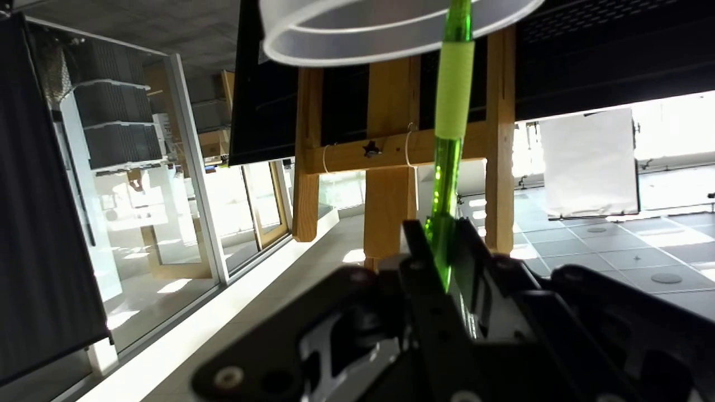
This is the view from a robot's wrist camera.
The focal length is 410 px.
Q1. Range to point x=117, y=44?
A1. 365.6cm from the camera.

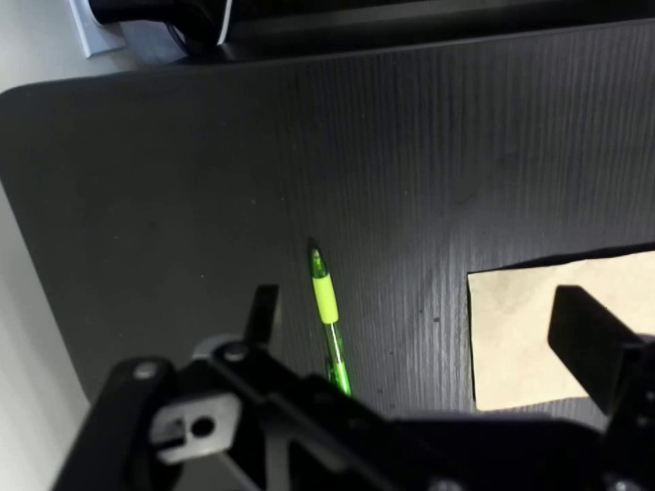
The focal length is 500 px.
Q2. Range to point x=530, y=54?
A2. 25.0cm from the camera.

